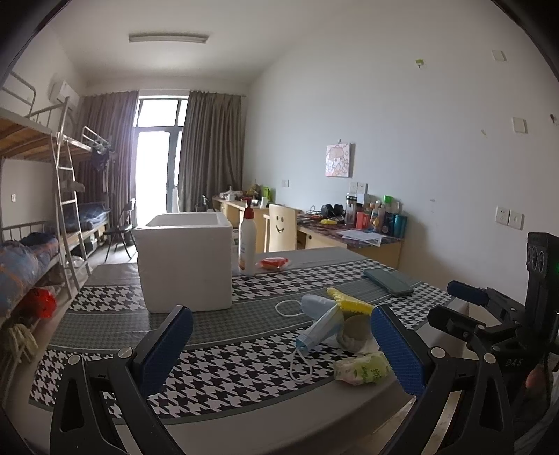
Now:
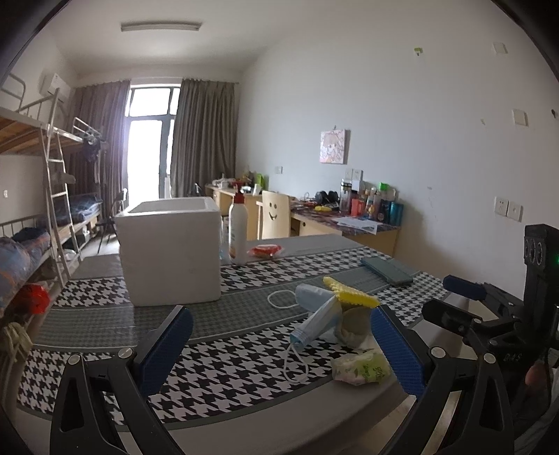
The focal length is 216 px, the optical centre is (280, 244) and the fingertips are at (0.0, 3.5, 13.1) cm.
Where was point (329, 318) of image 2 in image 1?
[332, 325]
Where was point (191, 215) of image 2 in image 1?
[204, 230]
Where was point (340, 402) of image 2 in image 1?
[340, 400]
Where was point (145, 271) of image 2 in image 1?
[161, 280]
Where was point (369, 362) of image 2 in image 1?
[367, 364]
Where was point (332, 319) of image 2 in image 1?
[334, 326]
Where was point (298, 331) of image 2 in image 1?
[303, 337]
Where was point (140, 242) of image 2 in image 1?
[156, 254]
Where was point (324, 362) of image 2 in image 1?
[326, 364]
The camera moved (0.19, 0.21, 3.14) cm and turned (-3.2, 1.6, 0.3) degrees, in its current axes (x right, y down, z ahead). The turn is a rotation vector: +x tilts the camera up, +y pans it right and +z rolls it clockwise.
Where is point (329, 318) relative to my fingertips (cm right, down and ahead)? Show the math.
In image 1: (332, 325)
Lens distortion: small
With the camera's turn undone = (332, 325) rotated by (3.2, -1.6, -0.3) degrees = (325, 311)
Shift in y = 311 - 318 = -7 px, too small to triangulate
Depth ≈ 26.3 cm
Right of the camera ≈ 6.4 cm
Down from the camera ≈ 9.7 cm
Offset = (right, down, depth) - fingertips = (6.4, 9.7, 26.3) - (0.0, 3.5, 13.1) = (6.4, 6.2, 13.2) cm
Between the fingers? no
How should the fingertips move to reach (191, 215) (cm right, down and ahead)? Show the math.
In image 1: (204, 230)
Lens distortion: small
With the camera's turn undone = (204, 230) rotated by (3.2, -1.6, -0.3) degrees = (197, 218)
Shift in x = 197 - 191 = 6 px, too small to triangulate
Depth ≈ 29.9 cm
Right of the camera ≈ -13.2 cm
Down from the camera ≈ -4.2 cm
Offset = (right, down, depth) - fingertips = (-13.2, -4.2, 29.9) - (0.0, 3.5, 13.1) = (-13.2, -7.7, 16.8) cm
Between the fingers? no
